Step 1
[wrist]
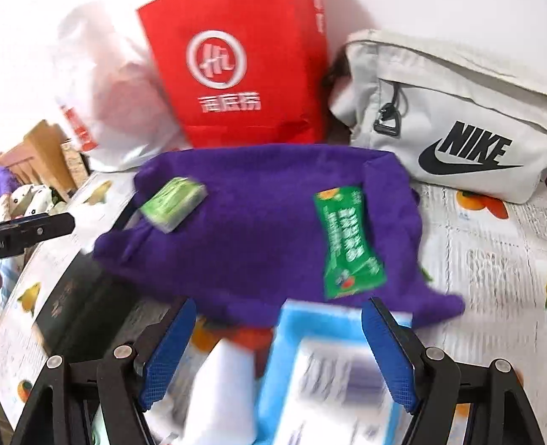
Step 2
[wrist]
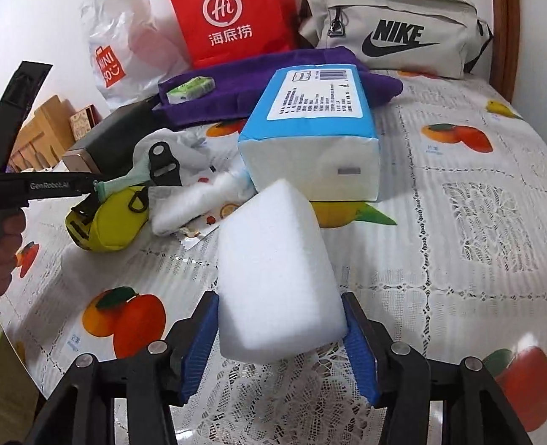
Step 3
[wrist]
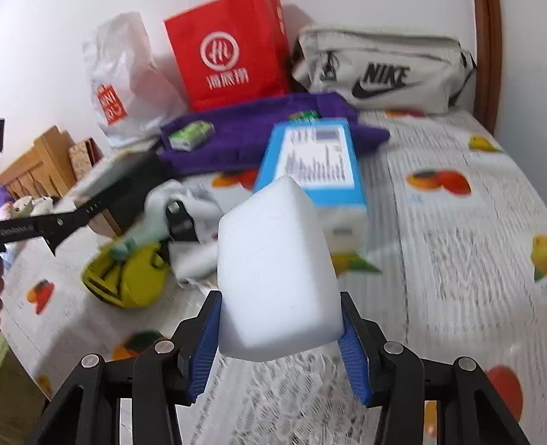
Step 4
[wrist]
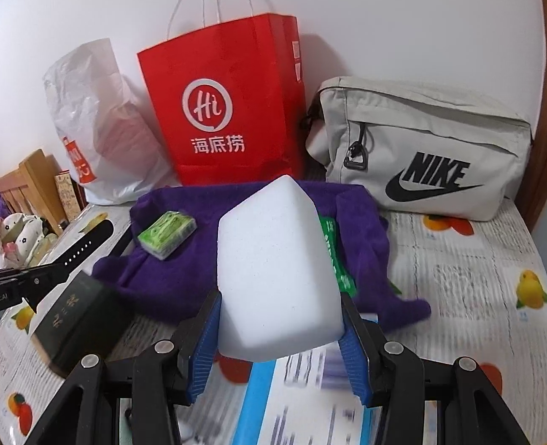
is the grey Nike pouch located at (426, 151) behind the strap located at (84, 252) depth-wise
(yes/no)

yes

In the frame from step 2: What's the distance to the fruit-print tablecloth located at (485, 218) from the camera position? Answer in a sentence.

In camera coordinates, the fruit-print tablecloth located at (485, 218) has a depth of 0.142 metres.

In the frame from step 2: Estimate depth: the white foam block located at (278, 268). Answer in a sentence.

Seen from the camera, the white foam block located at (278, 268) lies at a depth of 0.104 metres.

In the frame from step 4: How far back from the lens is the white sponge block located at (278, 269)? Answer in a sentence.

The scene depth at the white sponge block located at (278, 269) is 0.102 metres.

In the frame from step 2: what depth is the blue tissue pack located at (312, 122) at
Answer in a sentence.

The z-distance from the camera to the blue tissue pack located at (312, 122) is 0.153 metres.

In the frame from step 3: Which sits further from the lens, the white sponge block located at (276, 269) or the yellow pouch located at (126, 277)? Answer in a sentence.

Measured from the camera, the farther of the yellow pouch located at (126, 277) and the white sponge block located at (276, 269) is the yellow pouch.

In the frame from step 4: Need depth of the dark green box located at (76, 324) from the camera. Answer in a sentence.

The scene depth at the dark green box located at (76, 324) is 0.196 metres.

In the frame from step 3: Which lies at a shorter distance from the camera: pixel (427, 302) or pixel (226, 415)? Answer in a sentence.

Between pixel (427, 302) and pixel (226, 415), the one that comes first in depth is pixel (226, 415).

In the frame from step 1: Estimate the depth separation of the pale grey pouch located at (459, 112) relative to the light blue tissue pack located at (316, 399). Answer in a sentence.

The difference in camera distance, the pale grey pouch located at (459, 112) minus the light blue tissue pack located at (316, 399), is 0.086 metres.

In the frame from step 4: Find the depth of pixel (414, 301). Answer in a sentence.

The z-distance from the camera to pixel (414, 301) is 0.201 metres.

